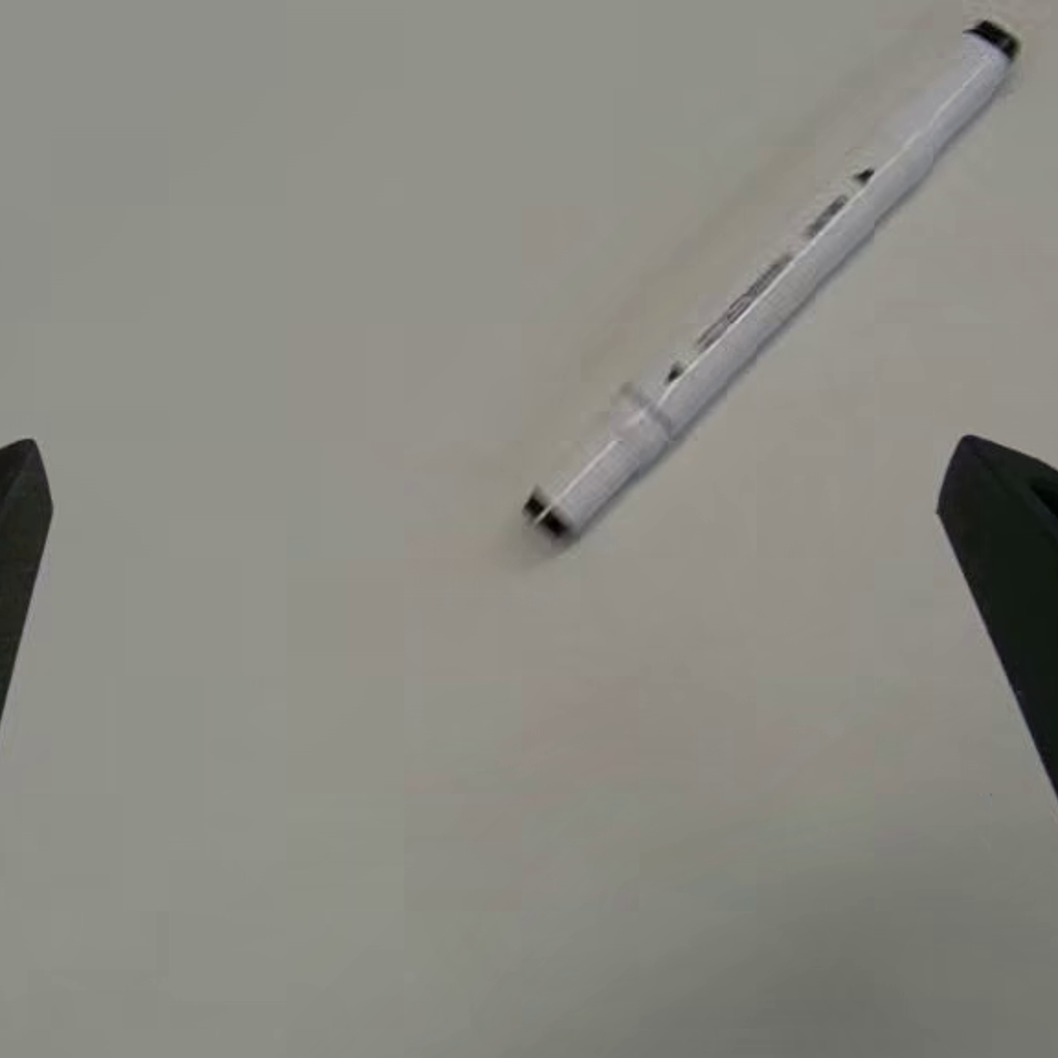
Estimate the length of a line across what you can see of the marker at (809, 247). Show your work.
Real size ≈ 15.5 cm
Edges: (539, 525), (1014, 37)
Apparent size = √((1014 − 539)² + (525 − 37)²) = 681 px
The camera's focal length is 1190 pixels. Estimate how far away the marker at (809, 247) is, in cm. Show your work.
Distance from the camera = focal length × real size ÷ apparent size = 1190 × 15.5 ÷ 681 = 27.1 cm
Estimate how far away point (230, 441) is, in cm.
30.8
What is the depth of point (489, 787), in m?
0.28
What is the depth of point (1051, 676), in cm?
10.1
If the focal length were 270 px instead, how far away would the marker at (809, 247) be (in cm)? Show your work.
Distance from the camera = focal length × real size ÷ apparent size = 270 × 15.5 ÷ 681 = 6.1 cm
